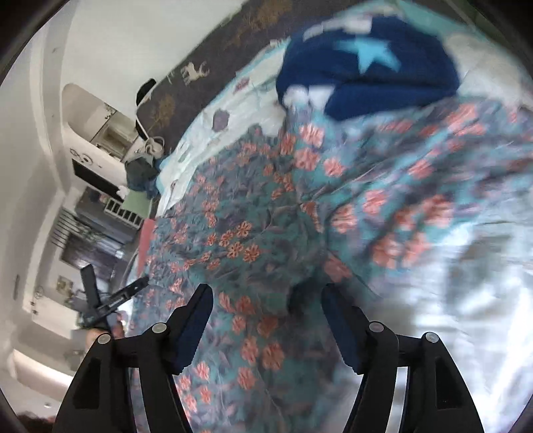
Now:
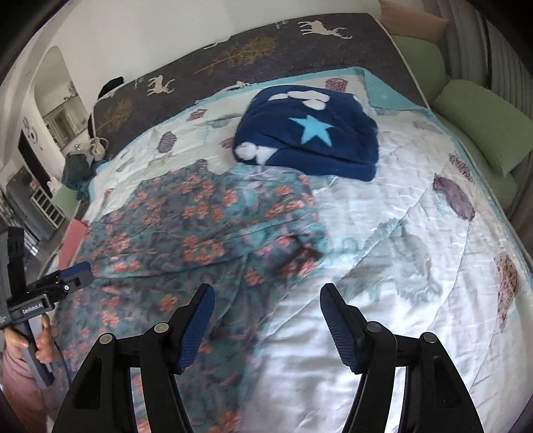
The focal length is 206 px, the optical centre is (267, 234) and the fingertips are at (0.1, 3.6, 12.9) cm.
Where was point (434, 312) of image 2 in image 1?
out of view
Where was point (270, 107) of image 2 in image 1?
[308, 43]
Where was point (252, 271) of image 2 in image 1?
[333, 259]
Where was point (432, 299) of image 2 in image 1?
out of view
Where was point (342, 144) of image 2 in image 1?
[411, 62]
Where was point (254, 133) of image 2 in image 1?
[299, 73]
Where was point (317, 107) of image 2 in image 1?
[362, 30]
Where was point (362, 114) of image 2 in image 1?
[414, 31]
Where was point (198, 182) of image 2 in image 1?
[254, 150]
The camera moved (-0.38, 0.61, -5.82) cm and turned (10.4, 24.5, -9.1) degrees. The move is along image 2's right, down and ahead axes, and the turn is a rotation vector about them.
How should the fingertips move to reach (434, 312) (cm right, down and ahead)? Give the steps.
In image 1: out of view, so can't triangulate
Depth ~ 13.5 cm
Right of the camera ~ 15.6 cm
Down from the camera ~ 7.3 cm
From the fingertips = (right, down, depth) - fingertips = (15.6, 7.3, 13.5) - (0.1, 3.6, 12.9) = (15.5, 3.7, 0.6) cm
Is that point where the fingertips would close? no
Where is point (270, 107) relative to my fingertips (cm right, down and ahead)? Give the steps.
In image 1: (308, 43)
Lens distortion: too large to triangulate
Depth ~ 24.5 cm
Right of the camera ~ 0.4 cm
Down from the camera ~ -17.6 cm
From the fingertips = (right, down, depth) - fingertips = (0.4, -17.6, 24.5) - (0.1, 3.6, 12.9) = (0.3, -21.2, 11.6) cm
Is that point where the fingertips would close? no
